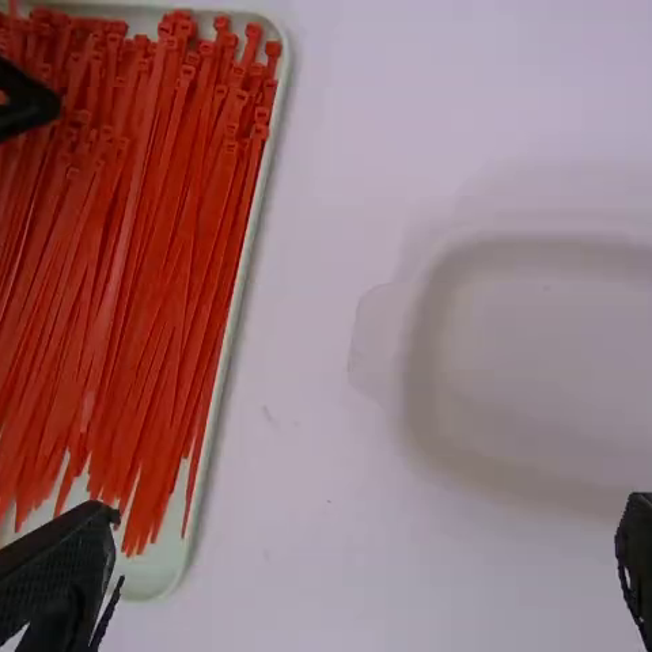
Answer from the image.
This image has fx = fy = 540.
Q: Quick one: fingertip distance to the pale rectangular tray at (154,573) in mm? Return JSON.
A: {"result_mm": 296}
